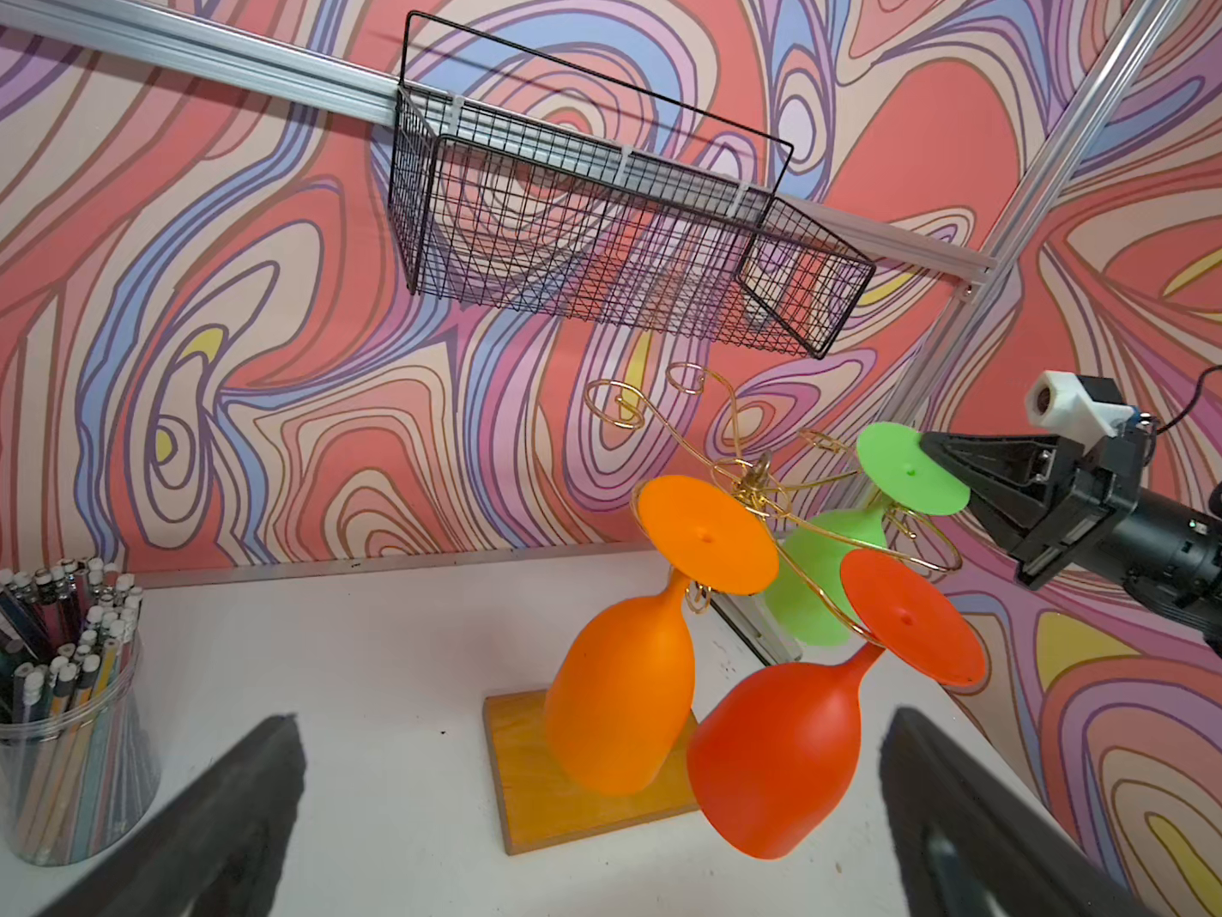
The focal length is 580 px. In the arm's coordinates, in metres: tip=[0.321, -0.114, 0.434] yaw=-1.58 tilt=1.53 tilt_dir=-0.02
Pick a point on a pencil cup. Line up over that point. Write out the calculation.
Pencil cup: pixel (72, 774)
Where the gripper would land: below the image
Offset right in the image ≈ -0.217 m
Offset up in the image ≈ 0.154 m
Image right, in the arm's axes = (cos(yaw), sin(yaw)) = (cos(-1.58), sin(-1.58)) = (-0.009, -1.000)
Image up, in the arm's axes = (-sin(yaw), cos(yaw)) = (1.000, -0.009)
Move = offset right · image right + offset up · image up = -0.217 · (-0.009, -1.000) + 0.154 · (1.000, -0.009) = (0.156, 0.216) m
New position = tip + move = (0.321, -0.114) + (0.156, 0.216) = (0.477, 0.102) m
Length of the move = √(0.156² + 0.216²) = 0.266 m
Already lined up (within 0.02 m)? 0.266 ≥ 0.02, so no
